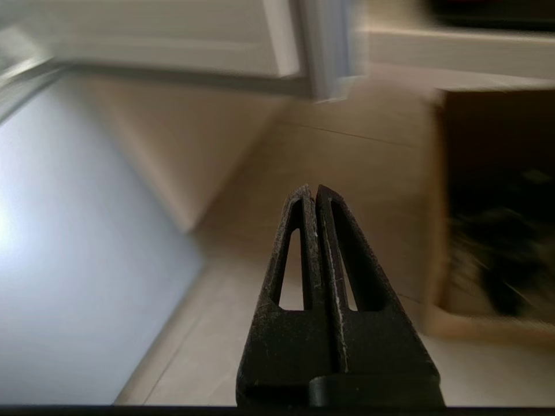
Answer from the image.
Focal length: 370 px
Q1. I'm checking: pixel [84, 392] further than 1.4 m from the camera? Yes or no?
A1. No.

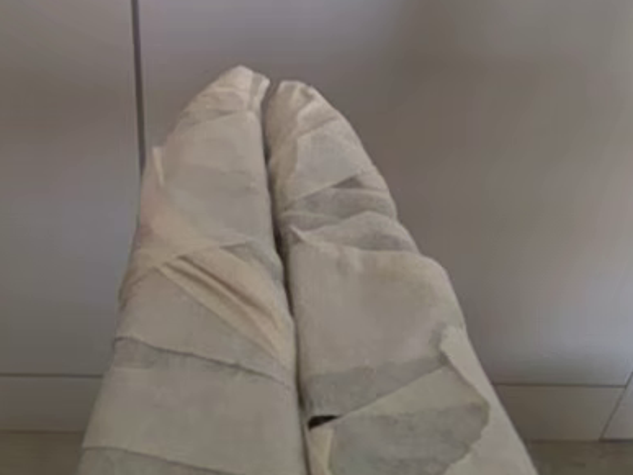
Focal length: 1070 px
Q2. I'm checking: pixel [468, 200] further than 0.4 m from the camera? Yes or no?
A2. Yes.

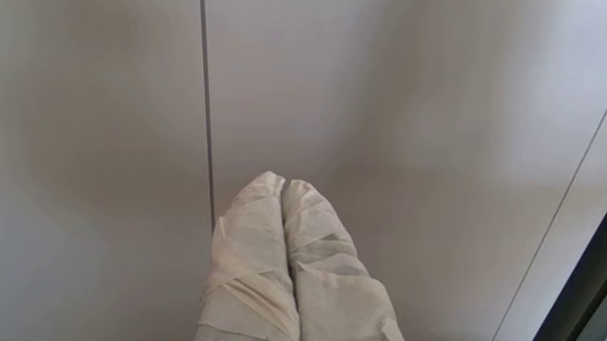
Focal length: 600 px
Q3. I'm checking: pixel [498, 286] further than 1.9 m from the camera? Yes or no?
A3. No.

